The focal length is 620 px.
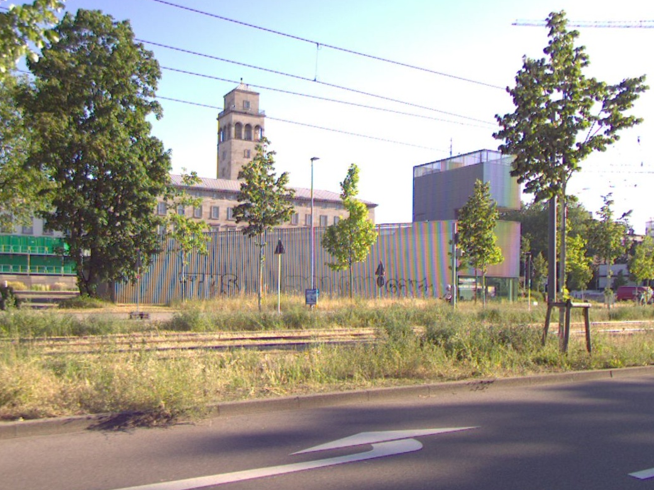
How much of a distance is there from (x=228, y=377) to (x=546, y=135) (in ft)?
24.4

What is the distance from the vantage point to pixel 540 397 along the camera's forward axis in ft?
25.3

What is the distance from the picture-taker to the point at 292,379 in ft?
24.7

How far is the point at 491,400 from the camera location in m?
7.42

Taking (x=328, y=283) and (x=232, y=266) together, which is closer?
(x=232, y=266)

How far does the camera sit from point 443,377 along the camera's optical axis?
8.25 meters

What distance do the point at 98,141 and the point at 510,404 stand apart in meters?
27.9

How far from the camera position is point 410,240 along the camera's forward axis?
52.7m

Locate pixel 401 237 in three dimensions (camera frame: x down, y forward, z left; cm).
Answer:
(-52, 5220, -601)

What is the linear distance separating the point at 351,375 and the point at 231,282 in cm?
3639

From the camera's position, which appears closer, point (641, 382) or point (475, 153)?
point (641, 382)

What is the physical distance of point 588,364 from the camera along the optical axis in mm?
10197

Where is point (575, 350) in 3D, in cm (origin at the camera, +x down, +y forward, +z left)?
(182, 1144, -435)

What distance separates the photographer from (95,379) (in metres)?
6.46

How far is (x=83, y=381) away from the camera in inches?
260

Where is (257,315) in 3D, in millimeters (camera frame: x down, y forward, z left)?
(1991, 17869, 2045)

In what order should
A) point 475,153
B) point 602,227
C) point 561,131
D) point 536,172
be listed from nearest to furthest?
point 561,131
point 536,172
point 602,227
point 475,153

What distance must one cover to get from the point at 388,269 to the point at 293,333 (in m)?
37.0

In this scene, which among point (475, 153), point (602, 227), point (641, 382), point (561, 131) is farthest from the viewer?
point (475, 153)

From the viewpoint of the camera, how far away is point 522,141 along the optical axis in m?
12.0

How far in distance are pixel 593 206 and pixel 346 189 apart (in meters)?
14.7

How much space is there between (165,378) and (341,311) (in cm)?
1418

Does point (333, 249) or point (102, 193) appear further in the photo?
point (333, 249)
